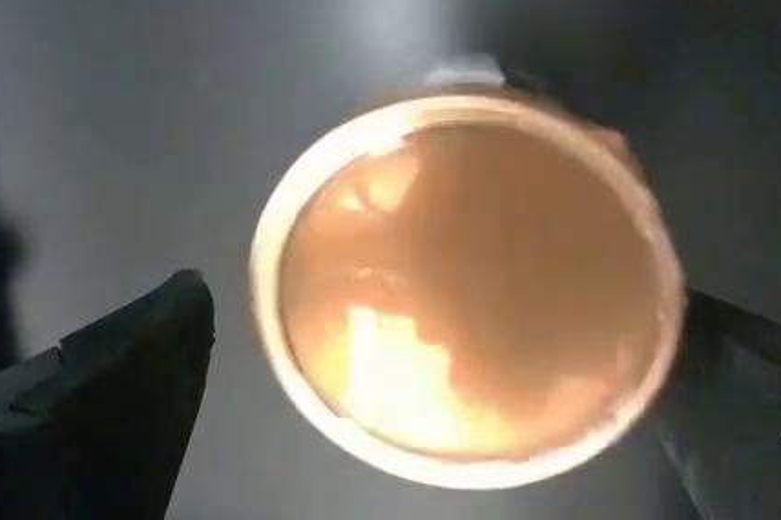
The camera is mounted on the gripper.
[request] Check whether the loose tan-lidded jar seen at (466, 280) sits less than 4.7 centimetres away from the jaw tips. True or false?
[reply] true
